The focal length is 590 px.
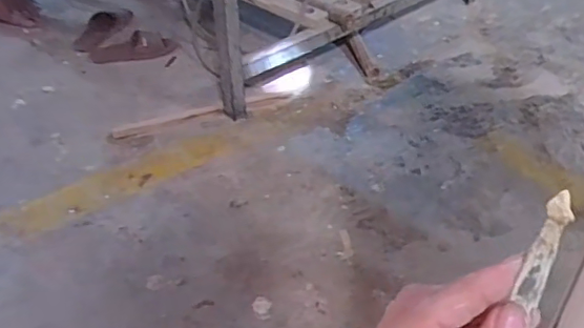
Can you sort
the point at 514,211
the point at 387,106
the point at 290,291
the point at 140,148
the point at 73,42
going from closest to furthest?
the point at 290,291 < the point at 514,211 < the point at 140,148 < the point at 387,106 < the point at 73,42

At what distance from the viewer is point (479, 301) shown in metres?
0.215

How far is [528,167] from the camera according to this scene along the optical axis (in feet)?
4.227

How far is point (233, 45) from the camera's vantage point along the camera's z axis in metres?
1.265

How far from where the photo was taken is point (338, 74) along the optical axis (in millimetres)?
1597

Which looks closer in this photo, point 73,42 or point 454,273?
point 454,273

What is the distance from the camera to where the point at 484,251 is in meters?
1.116

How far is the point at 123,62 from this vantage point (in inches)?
62.67

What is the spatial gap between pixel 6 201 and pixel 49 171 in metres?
0.110

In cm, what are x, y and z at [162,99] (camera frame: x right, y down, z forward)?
(-33.2, -16.6, 150.4)

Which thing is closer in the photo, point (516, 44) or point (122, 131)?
point (122, 131)

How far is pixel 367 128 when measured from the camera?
55.69 inches

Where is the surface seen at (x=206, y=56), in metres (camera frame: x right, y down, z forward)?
(-0.237, -0.298, 1.626)

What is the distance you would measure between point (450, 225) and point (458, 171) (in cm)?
17.0

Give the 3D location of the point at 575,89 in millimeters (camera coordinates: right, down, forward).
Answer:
(746, -195, 1547)

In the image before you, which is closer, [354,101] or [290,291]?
[290,291]

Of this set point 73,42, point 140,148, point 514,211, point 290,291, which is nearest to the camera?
point 290,291

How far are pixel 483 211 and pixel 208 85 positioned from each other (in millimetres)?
762

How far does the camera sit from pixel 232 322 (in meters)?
0.990

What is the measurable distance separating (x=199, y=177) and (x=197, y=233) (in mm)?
179

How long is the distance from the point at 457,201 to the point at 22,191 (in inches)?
35.10

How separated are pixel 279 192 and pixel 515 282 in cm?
101.0

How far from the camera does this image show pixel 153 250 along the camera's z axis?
110.2 centimetres
